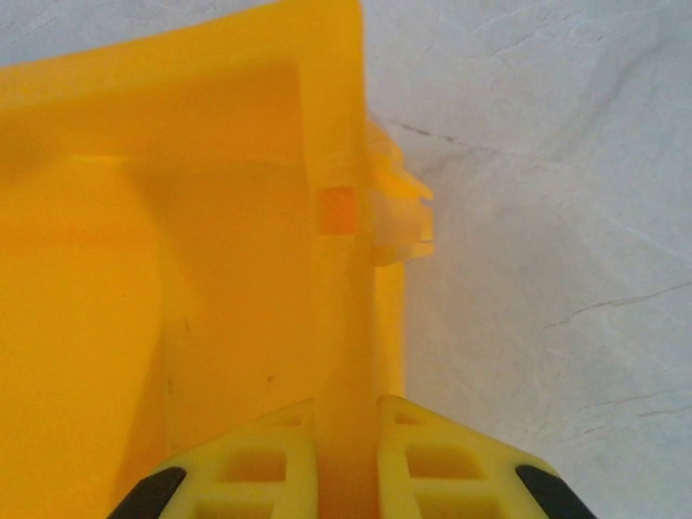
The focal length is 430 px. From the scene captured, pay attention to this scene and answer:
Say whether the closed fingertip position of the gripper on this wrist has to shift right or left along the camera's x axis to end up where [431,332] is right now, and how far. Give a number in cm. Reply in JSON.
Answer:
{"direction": "right", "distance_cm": 2.7}

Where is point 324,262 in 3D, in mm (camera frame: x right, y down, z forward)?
(-3, 0, 69)

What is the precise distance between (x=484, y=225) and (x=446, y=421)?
2.70 inches

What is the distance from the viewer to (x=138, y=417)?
160 millimetres

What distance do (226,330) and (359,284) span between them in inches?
4.06

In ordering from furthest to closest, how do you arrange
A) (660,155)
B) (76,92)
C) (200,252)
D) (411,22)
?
(200,252)
(411,22)
(660,155)
(76,92)

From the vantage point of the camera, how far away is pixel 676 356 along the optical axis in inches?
4.38

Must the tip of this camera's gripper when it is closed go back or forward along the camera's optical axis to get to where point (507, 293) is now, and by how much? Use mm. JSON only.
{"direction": "forward", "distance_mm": 33}

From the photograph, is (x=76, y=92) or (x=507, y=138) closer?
(x=76, y=92)

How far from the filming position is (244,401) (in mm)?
157

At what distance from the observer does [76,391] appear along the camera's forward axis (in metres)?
0.140

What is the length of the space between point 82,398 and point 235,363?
51 millimetres

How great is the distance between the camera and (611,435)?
118mm

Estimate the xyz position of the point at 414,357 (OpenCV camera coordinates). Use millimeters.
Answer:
(24, 31, 137)

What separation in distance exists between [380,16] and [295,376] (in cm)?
12.5

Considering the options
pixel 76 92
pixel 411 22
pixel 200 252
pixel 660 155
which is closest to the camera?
pixel 76 92

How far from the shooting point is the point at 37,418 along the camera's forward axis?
130 millimetres

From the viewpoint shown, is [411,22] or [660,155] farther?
[411,22]

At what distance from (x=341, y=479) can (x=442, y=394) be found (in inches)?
2.88

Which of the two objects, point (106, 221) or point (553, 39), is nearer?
point (553, 39)

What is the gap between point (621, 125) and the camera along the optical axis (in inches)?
4.46

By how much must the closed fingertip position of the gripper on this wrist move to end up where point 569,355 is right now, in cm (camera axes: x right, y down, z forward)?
(6.4, -0.8, 2.8)

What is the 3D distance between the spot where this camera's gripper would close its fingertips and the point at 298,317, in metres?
0.059

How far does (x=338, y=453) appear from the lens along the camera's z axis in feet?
0.222

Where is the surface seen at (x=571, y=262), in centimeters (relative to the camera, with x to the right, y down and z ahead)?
(6.5, 0.0, 11.9)

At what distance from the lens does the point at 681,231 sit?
10.9 cm

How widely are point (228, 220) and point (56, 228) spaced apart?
54 mm
